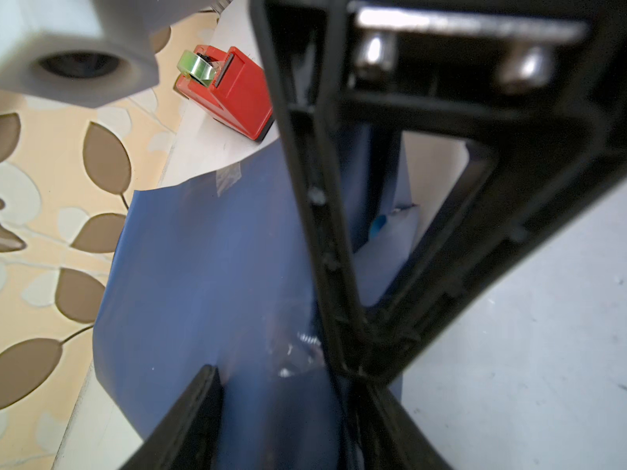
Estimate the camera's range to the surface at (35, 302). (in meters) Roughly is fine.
0.36 m.
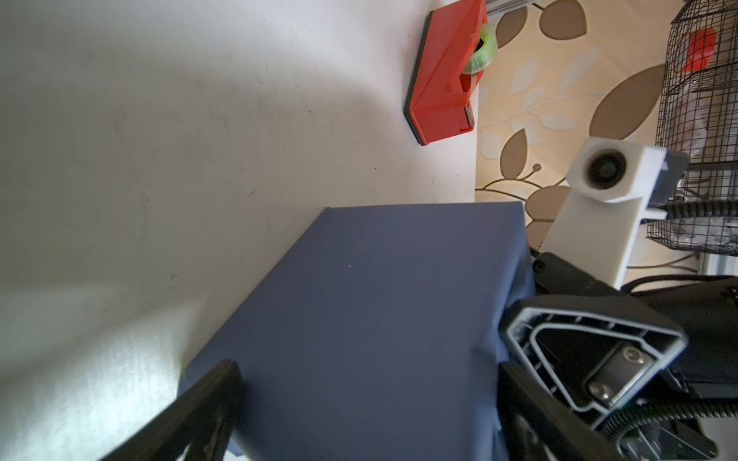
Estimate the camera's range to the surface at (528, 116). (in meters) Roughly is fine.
0.61 m.
